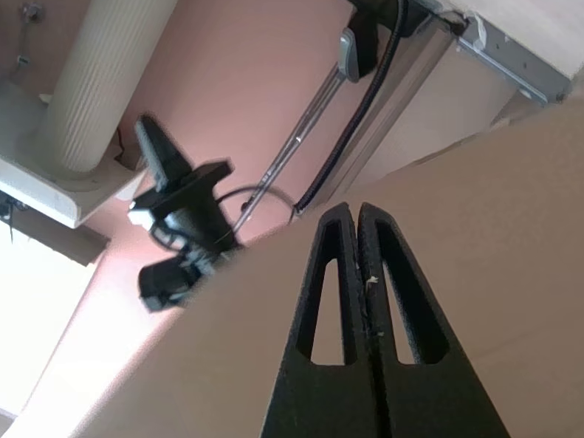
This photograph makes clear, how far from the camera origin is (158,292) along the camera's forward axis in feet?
1.629

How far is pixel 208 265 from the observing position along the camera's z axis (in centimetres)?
48.2

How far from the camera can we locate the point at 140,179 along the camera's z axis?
1395mm

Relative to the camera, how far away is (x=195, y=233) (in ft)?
1.599

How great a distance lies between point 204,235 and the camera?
489 mm

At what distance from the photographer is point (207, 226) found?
490 mm

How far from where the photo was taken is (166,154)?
0.505 m
